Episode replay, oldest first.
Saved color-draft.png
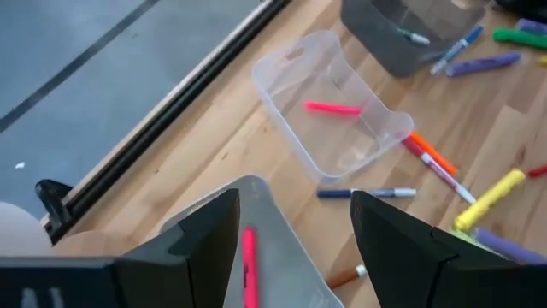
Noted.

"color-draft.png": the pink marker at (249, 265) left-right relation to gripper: left
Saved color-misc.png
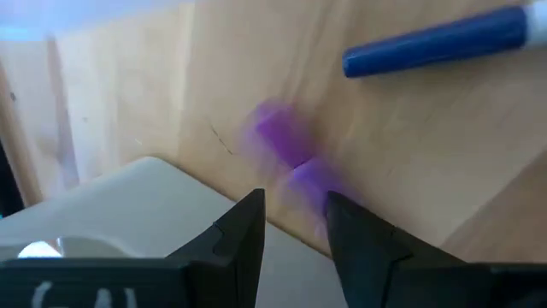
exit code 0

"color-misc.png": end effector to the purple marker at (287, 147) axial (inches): 0.8
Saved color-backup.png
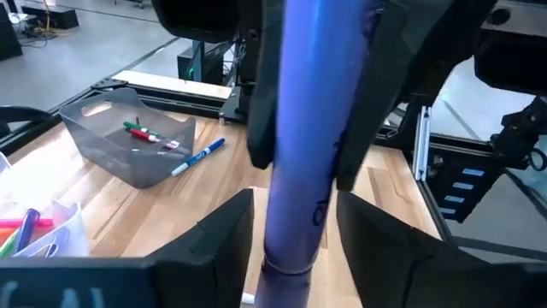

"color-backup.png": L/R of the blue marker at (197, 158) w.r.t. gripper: left
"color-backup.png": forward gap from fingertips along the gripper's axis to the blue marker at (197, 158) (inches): 15.0
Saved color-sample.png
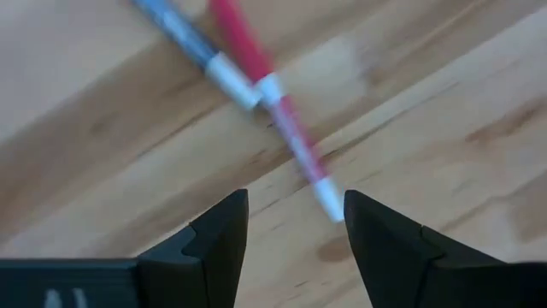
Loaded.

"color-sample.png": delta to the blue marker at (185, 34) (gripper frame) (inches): left: 2.1, up: 2.6, forward: 1.9
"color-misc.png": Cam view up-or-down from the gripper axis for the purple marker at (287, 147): up
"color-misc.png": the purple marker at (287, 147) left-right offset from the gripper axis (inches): left: 0.2
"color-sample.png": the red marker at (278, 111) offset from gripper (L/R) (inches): left: 0.3
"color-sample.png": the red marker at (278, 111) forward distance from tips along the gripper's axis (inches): 2.0
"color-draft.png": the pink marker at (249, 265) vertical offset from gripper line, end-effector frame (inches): down: 7.5
